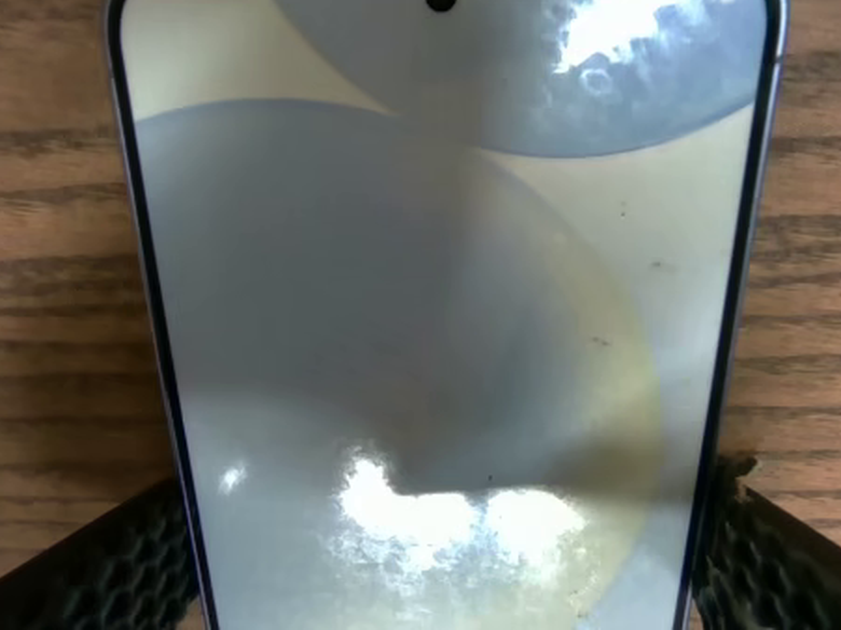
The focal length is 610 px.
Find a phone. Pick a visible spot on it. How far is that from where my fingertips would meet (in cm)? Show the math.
Where the fingertips would meet: pixel (416, 510), depth ≈ 9.5 cm
Phone: pixel (444, 142), depth ≈ 6.7 cm
Ahead = object depth - fingertip depth = 6.7 - 9.5 = -2.8 cm
Right of the fingertips ≈ 0.3 cm
Down from the fingertips ≈ -5.1 cm
Straight-line distance = sqrt(ahead^2 + right^2 + down^2) = sqrt((-2.8)^2 + 0.3^2 + (-5.1)^2) = 5.8 cm
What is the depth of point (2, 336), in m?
0.09
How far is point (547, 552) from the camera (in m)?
0.09
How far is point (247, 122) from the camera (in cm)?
6.7
